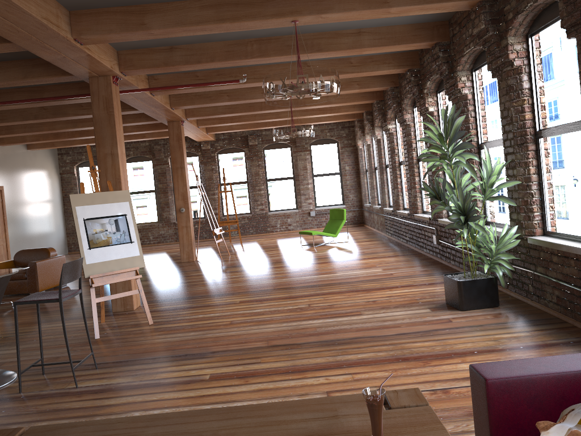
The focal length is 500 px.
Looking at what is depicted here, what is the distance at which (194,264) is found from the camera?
10433 mm

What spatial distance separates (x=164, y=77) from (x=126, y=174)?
6.62 feet

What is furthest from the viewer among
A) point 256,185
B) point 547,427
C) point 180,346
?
point 256,185

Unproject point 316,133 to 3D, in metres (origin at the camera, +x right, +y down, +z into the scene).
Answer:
(0.81, -1.93, 15.78)

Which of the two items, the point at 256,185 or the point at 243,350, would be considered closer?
the point at 243,350

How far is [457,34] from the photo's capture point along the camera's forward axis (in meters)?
6.30

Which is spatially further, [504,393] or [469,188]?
[469,188]

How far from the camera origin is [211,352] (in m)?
4.53

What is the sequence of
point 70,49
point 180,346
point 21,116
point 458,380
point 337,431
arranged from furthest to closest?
point 21,116, point 70,49, point 180,346, point 458,380, point 337,431

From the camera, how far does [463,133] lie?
4.83 meters

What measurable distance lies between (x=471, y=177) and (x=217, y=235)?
34.4 feet

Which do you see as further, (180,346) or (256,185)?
(256,185)

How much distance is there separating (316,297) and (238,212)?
9.90 m

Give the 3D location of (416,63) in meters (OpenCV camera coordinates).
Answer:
(2.02, -2.10, 8.05)

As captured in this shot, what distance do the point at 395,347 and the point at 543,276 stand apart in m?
1.69

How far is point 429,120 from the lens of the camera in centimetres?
803

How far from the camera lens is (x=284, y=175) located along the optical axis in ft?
52.5

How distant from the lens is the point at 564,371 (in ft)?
6.42

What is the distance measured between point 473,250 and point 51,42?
4876 mm

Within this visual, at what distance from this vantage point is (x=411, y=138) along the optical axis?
9441 millimetres

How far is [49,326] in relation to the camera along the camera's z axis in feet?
20.1

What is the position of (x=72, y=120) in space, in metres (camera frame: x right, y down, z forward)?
(-4.73, -1.62, 10.91)

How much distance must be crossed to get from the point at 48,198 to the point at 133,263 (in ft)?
34.3
